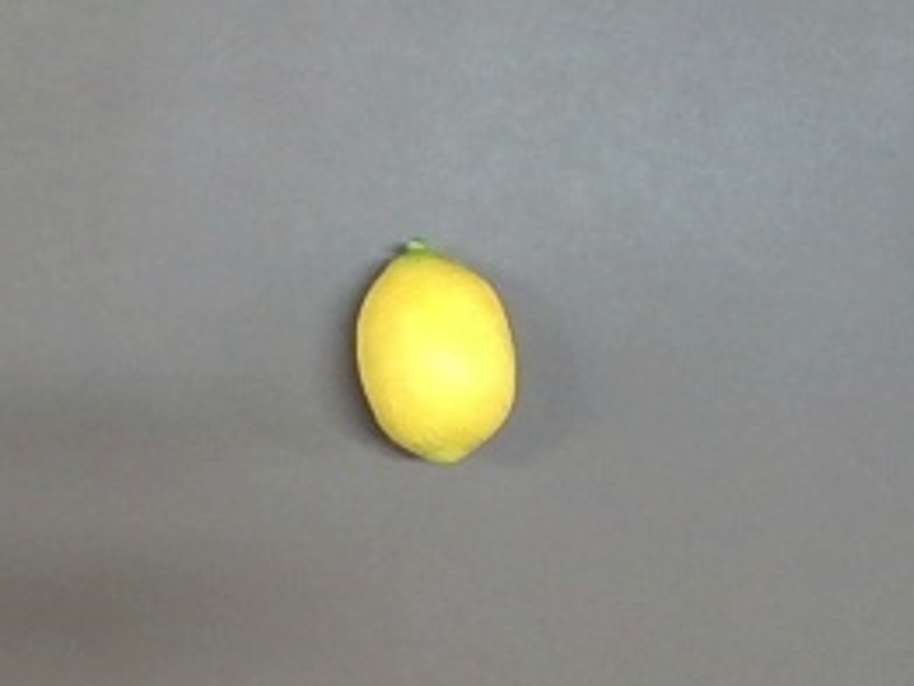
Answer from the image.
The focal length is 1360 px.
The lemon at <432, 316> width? About 6.2 cm.
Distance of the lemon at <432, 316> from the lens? Its depth is about 54.4 cm.
